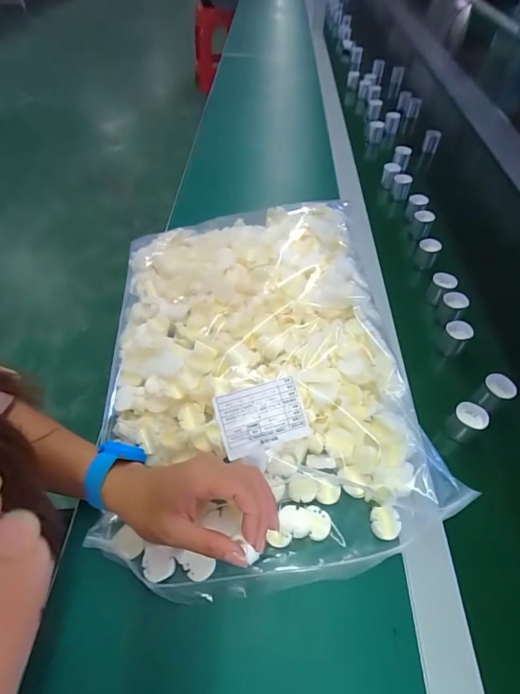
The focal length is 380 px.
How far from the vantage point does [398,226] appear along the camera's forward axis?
0.700 meters

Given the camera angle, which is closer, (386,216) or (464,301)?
(464,301)

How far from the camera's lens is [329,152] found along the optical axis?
1.167 m

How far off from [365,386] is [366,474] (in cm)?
8.8

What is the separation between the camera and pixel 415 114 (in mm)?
958

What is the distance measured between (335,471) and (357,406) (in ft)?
0.219

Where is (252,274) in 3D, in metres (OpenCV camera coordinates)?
(-0.008, -0.084, 0.444)

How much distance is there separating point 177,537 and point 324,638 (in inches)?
8.04

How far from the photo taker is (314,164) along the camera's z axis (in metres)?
1.285

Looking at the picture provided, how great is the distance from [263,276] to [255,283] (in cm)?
1.1

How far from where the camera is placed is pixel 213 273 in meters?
0.464

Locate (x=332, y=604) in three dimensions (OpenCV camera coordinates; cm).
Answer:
(7.1, 25.4, 37.9)

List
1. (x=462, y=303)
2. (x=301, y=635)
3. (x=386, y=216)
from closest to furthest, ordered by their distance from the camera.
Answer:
(x=301, y=635)
(x=462, y=303)
(x=386, y=216)

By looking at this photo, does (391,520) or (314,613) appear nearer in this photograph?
(391,520)

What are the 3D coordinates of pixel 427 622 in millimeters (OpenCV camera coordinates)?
(131, 216, 301)

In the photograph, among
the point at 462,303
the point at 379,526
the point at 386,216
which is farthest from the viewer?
the point at 386,216

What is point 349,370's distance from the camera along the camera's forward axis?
395mm

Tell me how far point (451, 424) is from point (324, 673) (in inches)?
10.44

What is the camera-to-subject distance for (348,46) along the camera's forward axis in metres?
1.439

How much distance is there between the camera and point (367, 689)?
1.115 ft

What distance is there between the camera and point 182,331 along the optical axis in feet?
1.489

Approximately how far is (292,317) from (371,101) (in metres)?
0.812

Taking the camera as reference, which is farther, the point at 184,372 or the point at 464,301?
the point at 464,301
